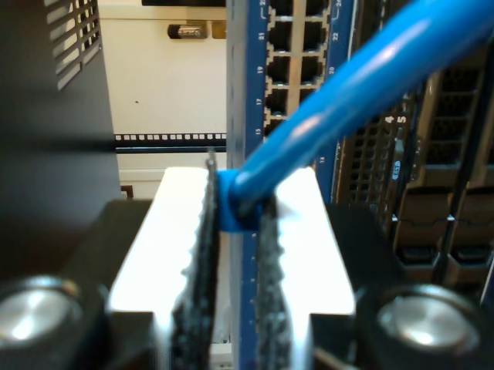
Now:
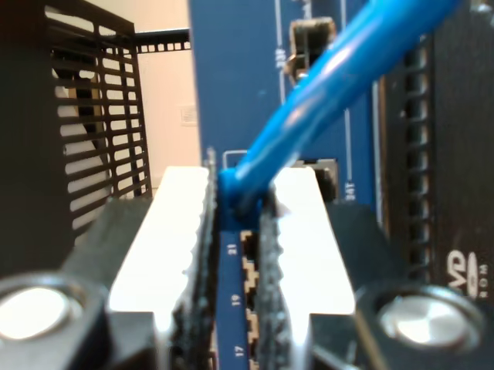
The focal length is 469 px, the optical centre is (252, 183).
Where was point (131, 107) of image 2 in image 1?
out of view
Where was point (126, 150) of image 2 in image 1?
out of view
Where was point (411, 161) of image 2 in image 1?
[378, 11]
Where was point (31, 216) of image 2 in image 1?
[26, 41]
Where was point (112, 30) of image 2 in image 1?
out of view
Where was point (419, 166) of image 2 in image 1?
[381, 15]
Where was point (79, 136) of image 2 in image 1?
out of view
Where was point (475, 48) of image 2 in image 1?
out of view
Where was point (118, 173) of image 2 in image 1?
[77, 5]
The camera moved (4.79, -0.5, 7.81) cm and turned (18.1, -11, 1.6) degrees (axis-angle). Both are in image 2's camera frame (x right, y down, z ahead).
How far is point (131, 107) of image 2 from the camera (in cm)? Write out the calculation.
Same point in image 1: out of view, so can't triangulate
Depth: about 51.4 cm
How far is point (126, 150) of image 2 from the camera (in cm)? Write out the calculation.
Same point in image 1: out of view, so can't triangulate
Depth: about 48.1 cm
